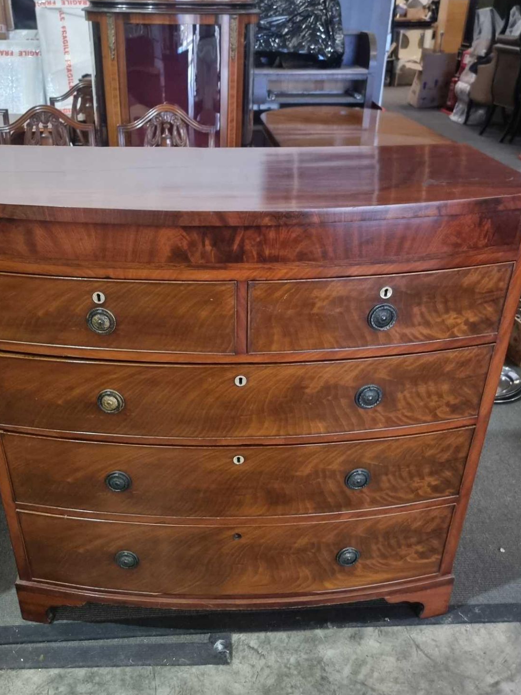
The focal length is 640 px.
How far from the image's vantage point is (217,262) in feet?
4.08

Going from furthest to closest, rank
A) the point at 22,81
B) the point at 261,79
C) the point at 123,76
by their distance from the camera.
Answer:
the point at 22,81 → the point at 261,79 → the point at 123,76

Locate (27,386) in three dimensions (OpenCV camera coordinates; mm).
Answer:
(-516, 87, 1389)

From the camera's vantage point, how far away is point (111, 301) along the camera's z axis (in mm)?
1281

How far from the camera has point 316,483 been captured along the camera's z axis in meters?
1.54

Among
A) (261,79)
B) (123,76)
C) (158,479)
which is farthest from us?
(261,79)

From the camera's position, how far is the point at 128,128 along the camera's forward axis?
2931 millimetres

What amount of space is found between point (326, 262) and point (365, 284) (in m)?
0.10

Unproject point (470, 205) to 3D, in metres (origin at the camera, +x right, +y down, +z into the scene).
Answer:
(0.41, -0.28, 1.27)

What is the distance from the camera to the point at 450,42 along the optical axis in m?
10.0

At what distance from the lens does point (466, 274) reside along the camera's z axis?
1.35m

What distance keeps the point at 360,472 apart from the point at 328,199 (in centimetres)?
66

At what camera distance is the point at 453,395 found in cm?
149

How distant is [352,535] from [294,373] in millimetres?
523

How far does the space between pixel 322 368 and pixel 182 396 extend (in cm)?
31

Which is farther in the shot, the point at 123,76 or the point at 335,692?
the point at 123,76

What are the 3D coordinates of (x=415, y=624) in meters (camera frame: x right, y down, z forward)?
(0.45, 0.80, 1.87)

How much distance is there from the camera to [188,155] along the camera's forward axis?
161cm

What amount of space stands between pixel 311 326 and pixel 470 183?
0.45m

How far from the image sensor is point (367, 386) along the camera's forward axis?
4.66ft

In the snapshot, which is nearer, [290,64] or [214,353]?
[214,353]

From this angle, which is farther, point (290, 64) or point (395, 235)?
point (290, 64)

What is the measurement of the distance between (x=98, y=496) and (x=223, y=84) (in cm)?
249
